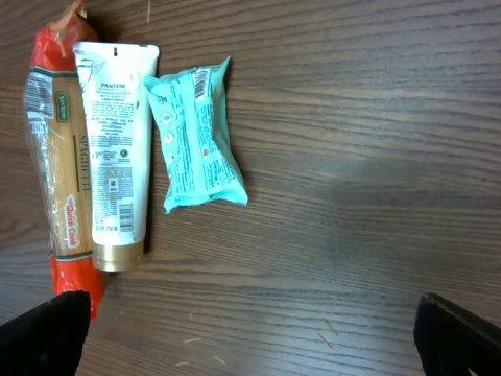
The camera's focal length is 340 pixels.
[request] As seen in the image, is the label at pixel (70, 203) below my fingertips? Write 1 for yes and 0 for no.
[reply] 0
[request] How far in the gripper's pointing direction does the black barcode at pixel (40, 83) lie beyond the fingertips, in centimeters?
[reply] ~24.4 cm
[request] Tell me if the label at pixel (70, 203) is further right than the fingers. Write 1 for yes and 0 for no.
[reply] 0
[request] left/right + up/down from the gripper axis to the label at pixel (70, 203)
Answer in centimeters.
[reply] 17.2 cm left, then 7.7 cm down
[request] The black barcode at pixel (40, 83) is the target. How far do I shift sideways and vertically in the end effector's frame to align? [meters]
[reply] 0.192 m left, then 0.030 m up
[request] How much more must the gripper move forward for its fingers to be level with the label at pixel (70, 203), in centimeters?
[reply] ~21.3 cm
